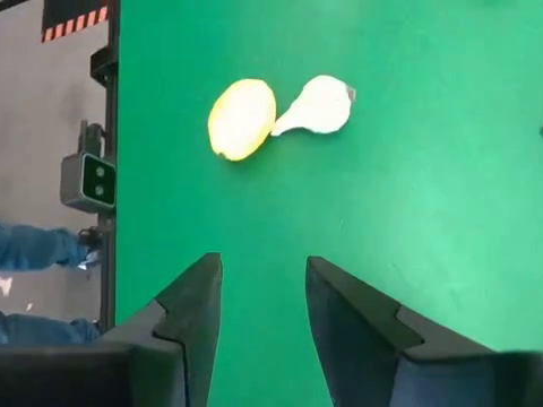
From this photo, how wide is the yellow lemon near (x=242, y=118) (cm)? 4.8 centimetres.
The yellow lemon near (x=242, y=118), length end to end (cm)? 6.8 centimetres.
